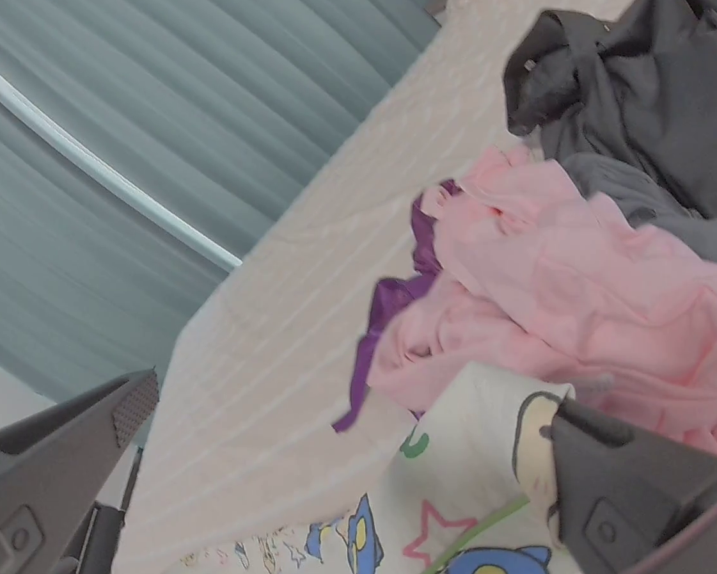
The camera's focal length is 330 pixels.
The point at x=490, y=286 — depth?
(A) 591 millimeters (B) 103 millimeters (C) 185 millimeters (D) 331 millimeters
C

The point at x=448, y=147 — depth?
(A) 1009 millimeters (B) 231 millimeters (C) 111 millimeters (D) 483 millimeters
D

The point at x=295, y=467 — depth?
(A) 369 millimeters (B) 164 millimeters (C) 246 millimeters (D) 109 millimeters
A

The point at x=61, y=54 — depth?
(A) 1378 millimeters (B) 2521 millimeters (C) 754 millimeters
C

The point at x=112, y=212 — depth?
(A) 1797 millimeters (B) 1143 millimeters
B

